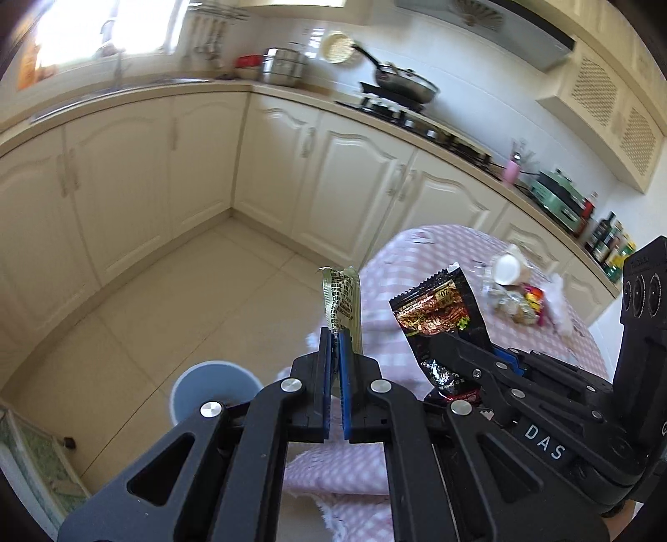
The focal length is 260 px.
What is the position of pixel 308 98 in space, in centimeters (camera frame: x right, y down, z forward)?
(-10.2, -70.9, 87.8)

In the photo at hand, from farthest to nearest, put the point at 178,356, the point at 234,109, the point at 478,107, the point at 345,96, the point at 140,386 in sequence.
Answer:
the point at 345,96 > the point at 478,107 > the point at 234,109 > the point at 178,356 > the point at 140,386

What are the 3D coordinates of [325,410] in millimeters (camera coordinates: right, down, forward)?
(-3, 44, 73)

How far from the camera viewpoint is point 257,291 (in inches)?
43.68

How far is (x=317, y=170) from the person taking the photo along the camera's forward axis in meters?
1.054

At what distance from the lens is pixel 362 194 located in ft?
3.375

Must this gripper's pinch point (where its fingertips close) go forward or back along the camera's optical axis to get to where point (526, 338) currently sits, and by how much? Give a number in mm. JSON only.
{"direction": "forward", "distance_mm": 146}

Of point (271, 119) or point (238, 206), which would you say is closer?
point (271, 119)

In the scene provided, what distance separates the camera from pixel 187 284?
3.291ft

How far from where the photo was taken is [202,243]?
120.3cm

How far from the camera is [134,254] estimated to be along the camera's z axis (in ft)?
2.802

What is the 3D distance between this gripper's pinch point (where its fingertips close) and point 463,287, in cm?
8.3

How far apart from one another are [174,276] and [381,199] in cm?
96.3

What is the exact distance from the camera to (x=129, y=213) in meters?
0.735

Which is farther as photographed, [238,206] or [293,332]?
[238,206]

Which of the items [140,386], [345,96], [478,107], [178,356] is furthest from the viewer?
[345,96]

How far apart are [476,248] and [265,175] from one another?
1.052m

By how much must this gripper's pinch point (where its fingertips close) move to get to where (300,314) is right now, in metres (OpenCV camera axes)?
(-0.138, 0.150, 0.955)

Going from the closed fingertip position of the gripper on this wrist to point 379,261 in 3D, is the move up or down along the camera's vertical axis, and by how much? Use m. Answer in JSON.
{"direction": "up", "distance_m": 0.052}

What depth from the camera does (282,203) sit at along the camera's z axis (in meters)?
1.224

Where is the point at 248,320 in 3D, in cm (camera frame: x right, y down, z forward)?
(-34.1, 19.6, 98.8)

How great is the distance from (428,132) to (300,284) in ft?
2.905

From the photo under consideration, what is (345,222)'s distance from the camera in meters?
1.139

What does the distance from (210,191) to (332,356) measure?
50.18 inches

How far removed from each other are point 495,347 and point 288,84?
1.597 metres

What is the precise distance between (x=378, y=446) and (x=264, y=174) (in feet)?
3.981

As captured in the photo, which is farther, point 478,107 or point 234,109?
point 478,107
